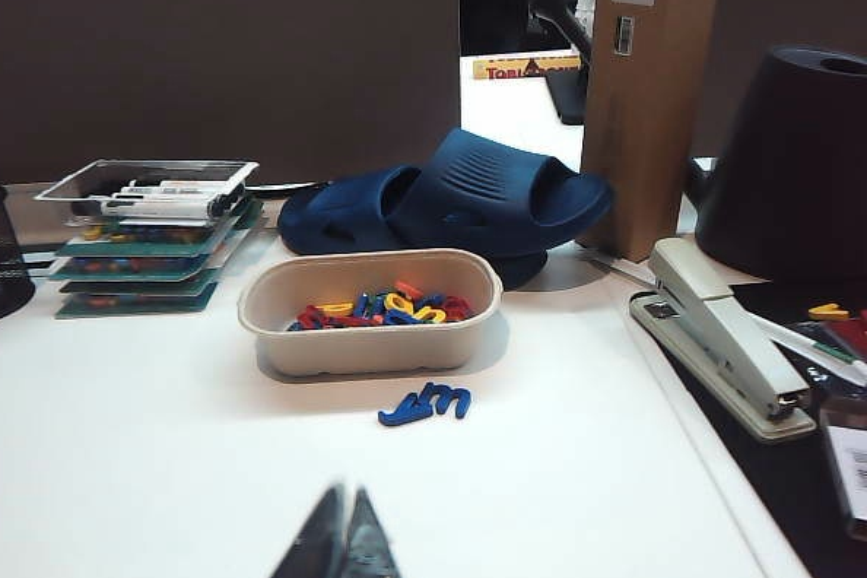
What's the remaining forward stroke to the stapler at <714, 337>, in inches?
roughly 11.2 in
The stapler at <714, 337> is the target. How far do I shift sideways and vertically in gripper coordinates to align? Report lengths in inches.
8.0 in to the right / 7.8 in down
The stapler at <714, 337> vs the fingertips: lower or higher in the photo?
higher
